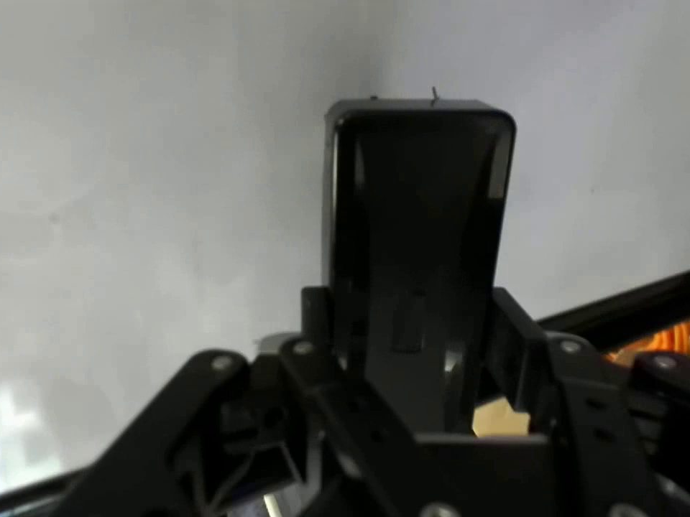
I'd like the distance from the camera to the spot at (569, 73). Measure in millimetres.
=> 272
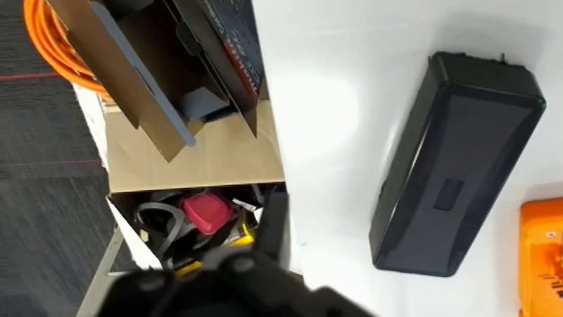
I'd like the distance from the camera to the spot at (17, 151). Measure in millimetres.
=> 1662
